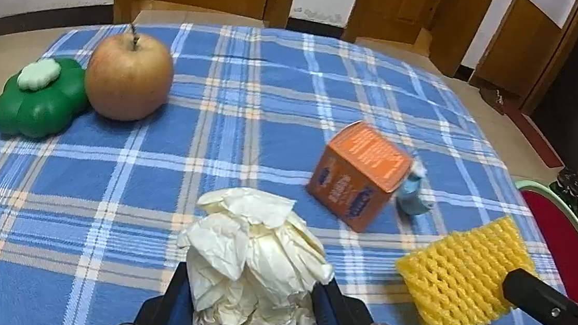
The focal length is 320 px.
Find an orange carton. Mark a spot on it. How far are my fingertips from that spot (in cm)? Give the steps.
Where the fingertips would meet: at (256, 272), depth ≈ 13.1 cm
Orange carton: at (358, 183), depth ≈ 18.1 cm
Ahead = object depth − fingertip depth = 18.1 − 13.1 = 5.0 cm
Right of the fingertips ≈ 5.9 cm
Down from the fingertips ≈ -3.8 cm
Distance = √(ahead² + right² + down²) = √(5.0² + 5.9² + (-3.8)²) = 8.6 cm
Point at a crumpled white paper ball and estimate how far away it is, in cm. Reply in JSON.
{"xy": [254, 274], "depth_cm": 9.1}
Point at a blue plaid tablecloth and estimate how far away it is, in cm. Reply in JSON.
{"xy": [54, 220], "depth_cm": 16.4}
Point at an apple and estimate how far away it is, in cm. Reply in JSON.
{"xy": [129, 77], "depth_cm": 19.4}
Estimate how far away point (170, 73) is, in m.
0.220
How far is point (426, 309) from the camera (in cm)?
14.4
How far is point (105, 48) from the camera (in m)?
0.191
